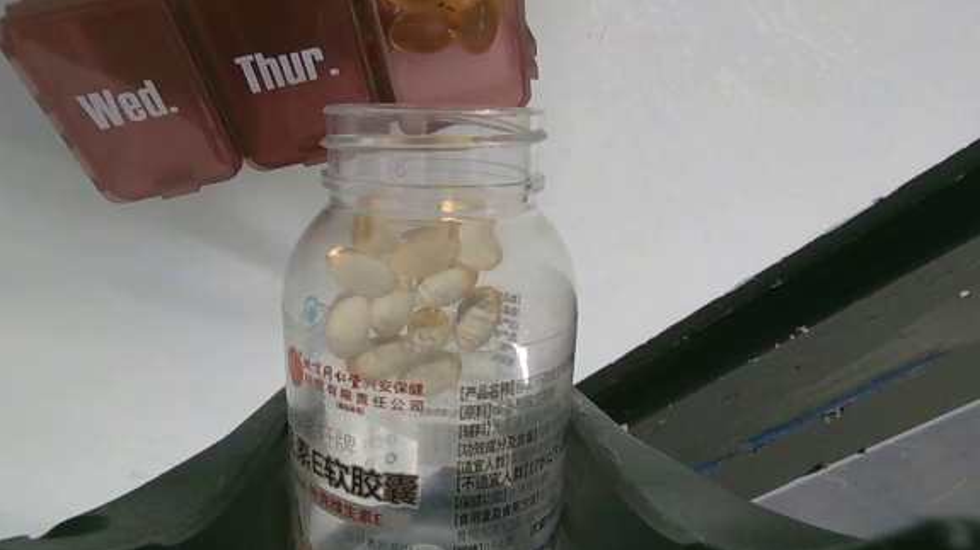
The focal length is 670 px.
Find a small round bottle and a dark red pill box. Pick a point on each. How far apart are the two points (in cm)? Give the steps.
Small round bottle: at (428, 293), depth ≈ 9.7 cm
Dark red pill box: at (91, 38), depth ≈ 10.6 cm
Gap across the image ≈ 6.8 cm
Depth gap = 10.6 − 9.7 = 0.9 cm
Distance = √(gap across the image² + depth gap²) = √(6.8² + 0.9²) = 6.9 cm
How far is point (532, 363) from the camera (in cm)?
10.3
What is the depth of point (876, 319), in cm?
23.8
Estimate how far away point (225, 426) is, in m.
0.229
